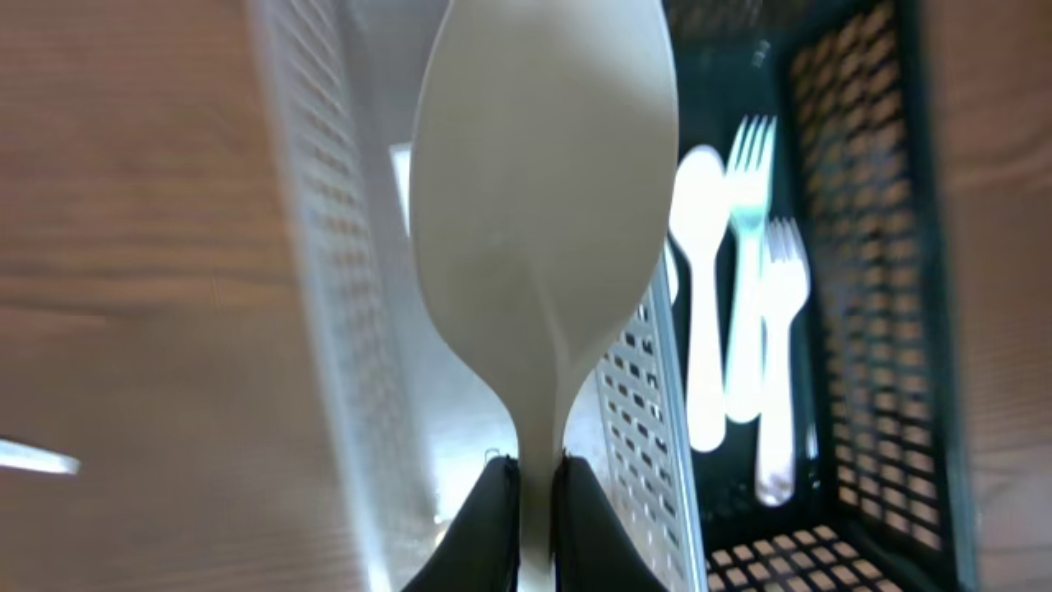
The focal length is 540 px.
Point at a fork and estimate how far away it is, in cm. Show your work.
Position in the image: (750, 161)
Edges: (735, 421), (752, 119)
Size in the image = sqrt((752 - 735)^2 + (421 - 119)^2) = 302 px
Actual size ≈ 16.2 cm
Depth = focal length * actual size / size in the image = 540 * 16.2 / 302 = 29.0 cm
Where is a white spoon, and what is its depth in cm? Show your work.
Position in the image: (699, 198)
Edges: (700, 147), (700, 451)
Size in the image = 451 - 147 = 304 px
Actual size ≈ 16.2 cm
Depth = focal length * actual size / size in the image = 540 * 16.2 / 304 = 28.8 cm
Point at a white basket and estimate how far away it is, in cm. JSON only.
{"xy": [301, 30], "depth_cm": 25.8}
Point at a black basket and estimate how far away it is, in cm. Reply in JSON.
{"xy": [816, 63], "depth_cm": 25.4}
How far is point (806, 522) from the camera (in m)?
0.301
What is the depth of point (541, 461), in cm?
8.9
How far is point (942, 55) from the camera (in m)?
0.304
